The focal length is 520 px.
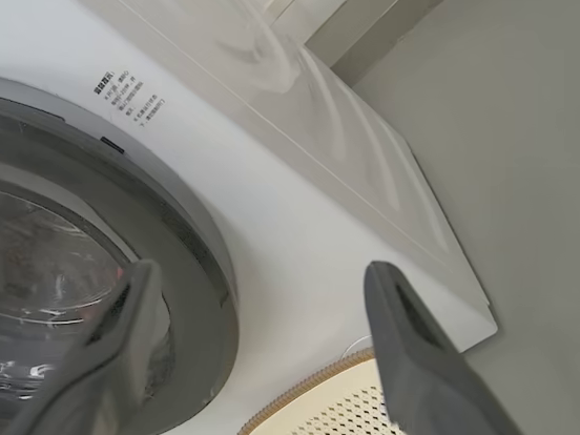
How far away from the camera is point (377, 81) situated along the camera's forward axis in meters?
1.208

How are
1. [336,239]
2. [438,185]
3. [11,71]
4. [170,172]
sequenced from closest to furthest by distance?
1. [11,71]
2. [170,172]
3. [336,239]
4. [438,185]

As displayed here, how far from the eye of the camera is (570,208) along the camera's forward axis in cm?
65.1

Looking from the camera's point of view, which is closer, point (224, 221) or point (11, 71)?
point (11, 71)

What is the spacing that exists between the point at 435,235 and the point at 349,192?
0.191m

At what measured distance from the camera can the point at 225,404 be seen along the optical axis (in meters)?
0.637

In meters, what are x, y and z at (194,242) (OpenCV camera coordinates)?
(-0.081, 0.021, 0.425)

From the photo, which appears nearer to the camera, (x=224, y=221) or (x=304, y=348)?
(x=224, y=221)

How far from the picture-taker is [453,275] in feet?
1.947

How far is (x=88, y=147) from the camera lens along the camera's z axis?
14.28 inches

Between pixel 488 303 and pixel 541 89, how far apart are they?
0.353 meters

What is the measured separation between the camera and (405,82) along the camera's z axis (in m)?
1.112

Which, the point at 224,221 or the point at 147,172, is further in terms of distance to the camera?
the point at 224,221

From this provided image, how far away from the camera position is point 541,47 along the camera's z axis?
85.3 cm

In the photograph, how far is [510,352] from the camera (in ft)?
1.978

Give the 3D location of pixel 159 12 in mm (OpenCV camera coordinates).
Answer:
(-115, -179, 447)

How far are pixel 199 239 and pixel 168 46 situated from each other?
15.8 centimetres

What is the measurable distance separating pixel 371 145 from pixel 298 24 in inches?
30.84

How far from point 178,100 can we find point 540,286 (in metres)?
0.472

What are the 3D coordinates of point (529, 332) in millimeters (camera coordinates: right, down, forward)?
(267, 130, 599)

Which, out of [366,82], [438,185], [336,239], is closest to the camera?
[336,239]

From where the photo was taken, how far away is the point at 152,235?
41.7 cm

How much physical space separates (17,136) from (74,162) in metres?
0.041
